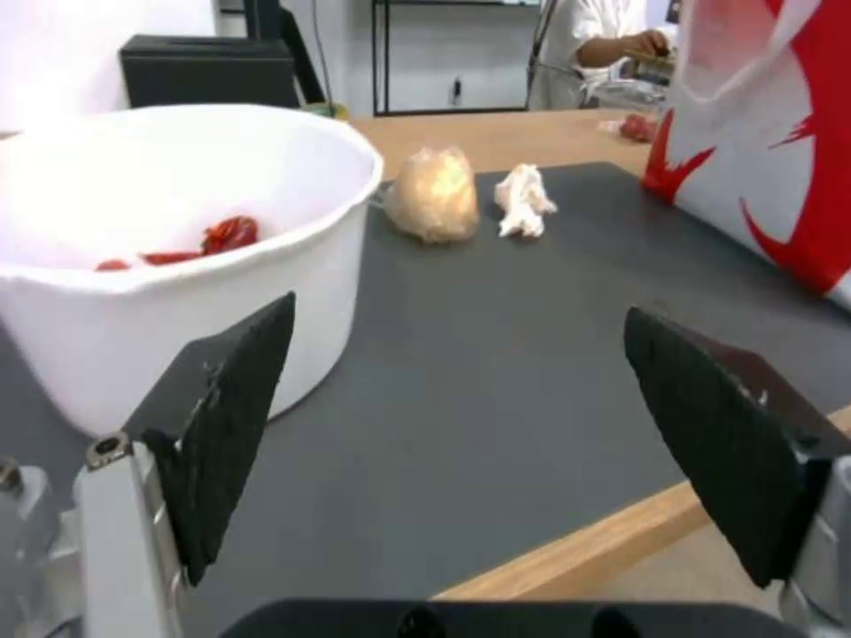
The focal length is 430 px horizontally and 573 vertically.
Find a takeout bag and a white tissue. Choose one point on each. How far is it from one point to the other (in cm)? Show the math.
Takeout bag: pixel (752, 147), depth ≈ 39.7 cm
White tissue: pixel (521, 196), depth ≈ 44.5 cm
Difference in the image plane ≈ 20.6 cm
Depth difference = 44.5 - 39.7 = 4.8 cm
Total distance = √(difference in the image plane² + depth difference²) = √(20.6² + 4.8²) = 21.2 cm
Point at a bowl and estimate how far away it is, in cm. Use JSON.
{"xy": [113, 184], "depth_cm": 30.9}
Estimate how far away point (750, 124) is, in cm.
39.2
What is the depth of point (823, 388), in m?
0.301
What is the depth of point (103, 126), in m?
0.305
